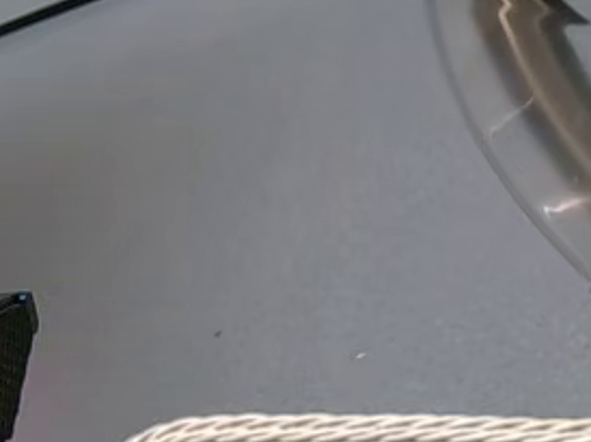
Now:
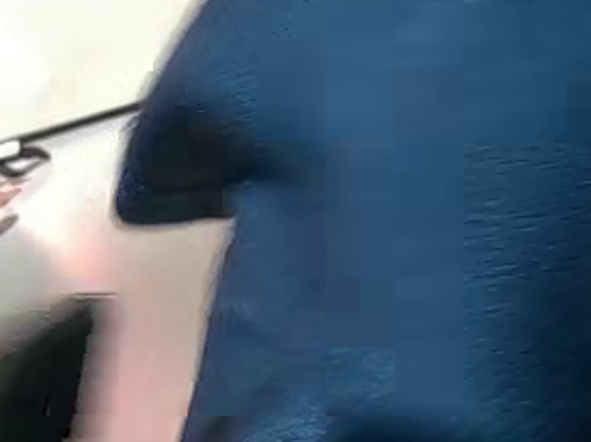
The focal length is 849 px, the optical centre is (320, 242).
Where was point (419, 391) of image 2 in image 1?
out of view
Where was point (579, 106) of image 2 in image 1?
out of view
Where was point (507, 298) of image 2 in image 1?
out of view
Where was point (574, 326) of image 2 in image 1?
out of view
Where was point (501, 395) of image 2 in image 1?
out of view
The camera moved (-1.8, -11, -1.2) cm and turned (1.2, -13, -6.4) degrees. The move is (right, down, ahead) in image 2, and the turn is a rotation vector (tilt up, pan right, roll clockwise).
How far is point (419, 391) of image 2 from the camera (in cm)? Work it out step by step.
Same point in image 1: out of view, so can't triangulate
Estimated depth ≈ 8.6 cm
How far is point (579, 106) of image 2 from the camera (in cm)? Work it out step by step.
Same point in image 1: out of view, so can't triangulate
Estimated depth ≈ 8.2 cm
